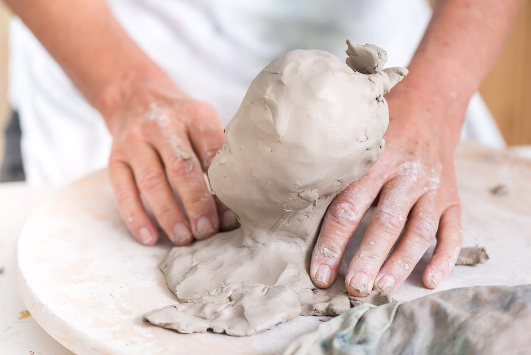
[request] In terms of distance to the camera, which is greater: the spot at (286, 153) or the spot at (432, 86)?
[reply] spot at (432, 86)
[request] what depth is the clay head form seen at (281, 193) at
Measure in cm. Round it.
[reply] 54
[request] So how far away from us is the spot at (296, 93) in this picture? Measure in cm. Round it.
[reply] 51
[request] How far apart are the clay head form seen at (281, 193) and the spot at (432, 86) in real space, point to point? Measure in cm. Round it.
[reply] 27
[request] I need to know if the spot at (187, 141) is closer than 45 centimetres to the camera.
[reply] No.
[request] Find the distance between the spot at (187, 141) and the spot at (286, 153). Measure in cm. Round it.
[reply] 20
